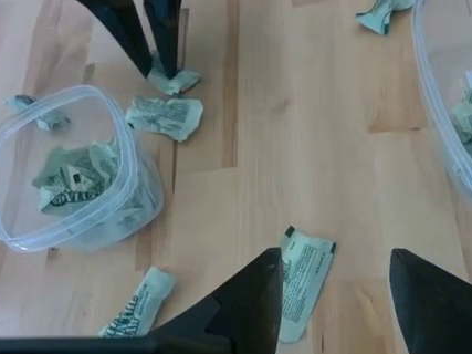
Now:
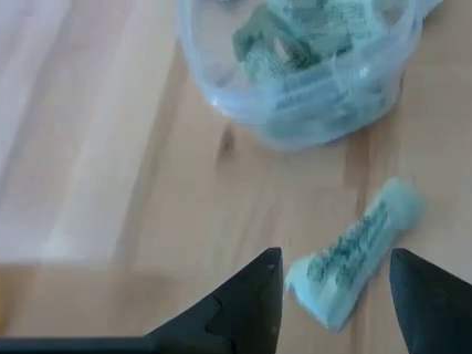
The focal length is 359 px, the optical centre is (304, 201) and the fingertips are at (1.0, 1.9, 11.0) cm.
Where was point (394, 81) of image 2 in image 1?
[155, 192]
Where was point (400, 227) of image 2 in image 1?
[161, 297]
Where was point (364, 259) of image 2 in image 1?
[138, 324]
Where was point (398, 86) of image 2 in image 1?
[163, 194]
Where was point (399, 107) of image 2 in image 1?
[171, 204]
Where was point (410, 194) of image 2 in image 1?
[163, 276]
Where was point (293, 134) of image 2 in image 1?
[97, 238]
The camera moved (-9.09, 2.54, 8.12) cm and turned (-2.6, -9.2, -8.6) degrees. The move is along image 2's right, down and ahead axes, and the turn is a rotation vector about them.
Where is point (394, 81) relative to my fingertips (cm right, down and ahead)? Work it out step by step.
Match in image 1: (155, 192)
Lens distortion: small
Without the rotation = (155, 192) rotated by (2.6, 9.2, 8.6) degrees = (222, 160)
Disparity in x = 222 - 394 = -172 px
Pixels from centre = 222 - 304 = -82 px
Depth = (focal length * move right - pixels from centre * move ahead) / disparity = (359 * (-9.09) - (-82) * 8.12) / (-172) = (-3263.31 - (-665.84)) / (-172) = -2597.47 / (-172) = 15.1 cm
Right of the camera = (x - centre x) * depth / focal length = (394 - 304) * 15.1 / 359 = 3.8 cm
Down from the camera = (y - centre y) * depth / focal length = (81 - 201) * 15.1 / 359 = -5.0 cm
From the fingertips = (right, down, depth) - fingertips = (3.8, -5.0, 15.1) - (1.0, 1.9, 11.0) = (2.8, -6.9, 4.1) cm
Between the fingers? no
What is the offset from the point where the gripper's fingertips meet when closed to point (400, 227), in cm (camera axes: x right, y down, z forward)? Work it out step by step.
Match in image 1: (161, 297)
Lens distortion: small
Without the rotation = (161, 297) rotated by (2.6, 9.2, 8.6) degrees = (215, 259)
Disparity in x = 215 - 400 = -185 px
Pixels from centre = 215 - 304 = -89 px
Depth = (focal length * move right - pixels from centre * move ahead) / disparity = (359 * (-9.09) - (-89) * 8.12) / (-185) = (-3263.31 - (-722.68)) / (-185) = -2540.63 / (-185) = 13.7 cm
Right of the camera = (x - centre x) * depth / focal length = (400 - 304) * 13.7 / 359 = 3.7 cm
Down from the camera = (y - centre y) * depth / focal length = (227 - 201) * 13.7 / 359 = 1.0 cm
From the fingertips = (right, down, depth) - fingertips = (3.7, 1.0, 13.7) - (1.0, 1.9, 11.0) = (2.7, -0.9, 2.7) cm
Between the fingers? no
